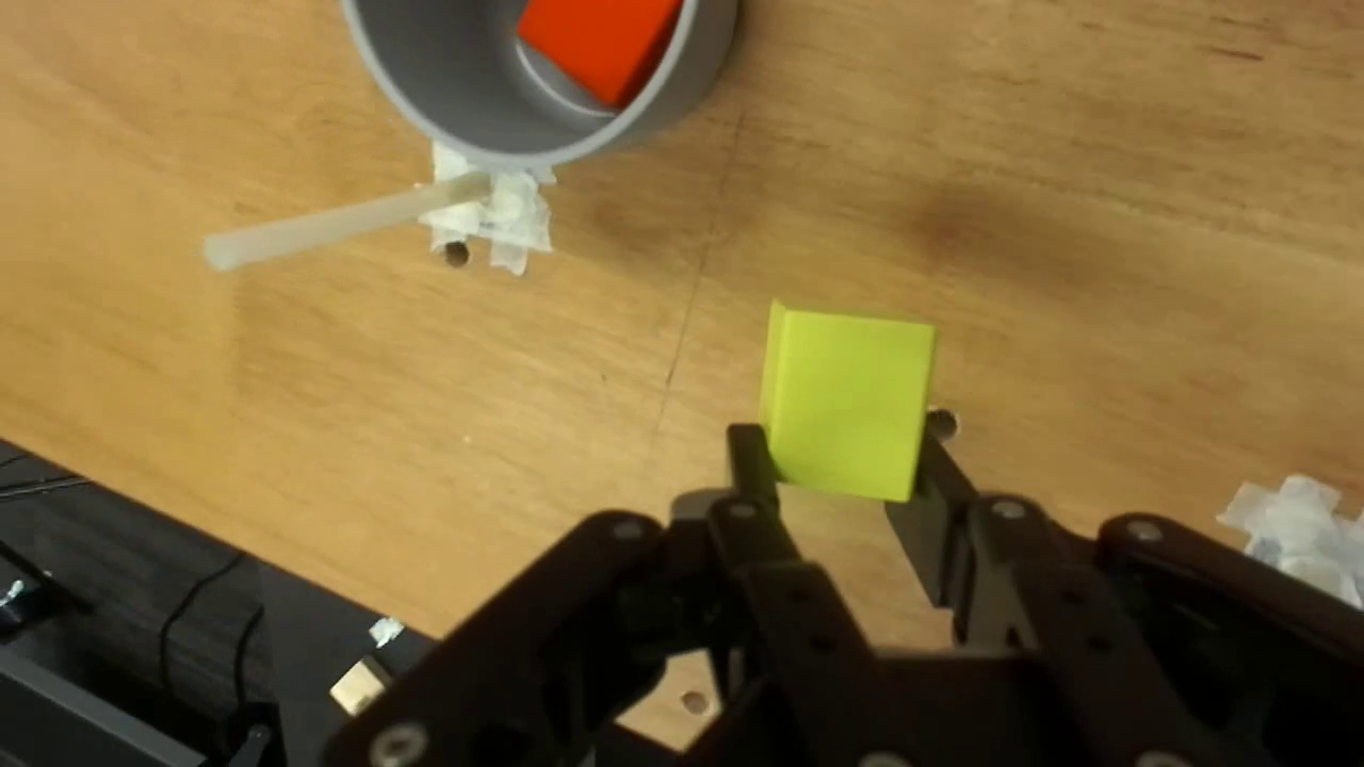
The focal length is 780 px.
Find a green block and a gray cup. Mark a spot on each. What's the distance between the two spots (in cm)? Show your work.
Green block: at (849, 363), depth ≈ 14.8 cm
Gray cup: at (475, 88), depth ≈ 20.6 cm
Offset across the image ≈ 11.4 cm
Depth offset = 20.6 - 14.8 = 5.8 cm
Total distance = √(offset across the image² + depth offset²) = √(11.4² + 5.8²) = 12.8 cm
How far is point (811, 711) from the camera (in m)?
0.076
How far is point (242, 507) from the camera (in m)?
0.317
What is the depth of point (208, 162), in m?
0.275
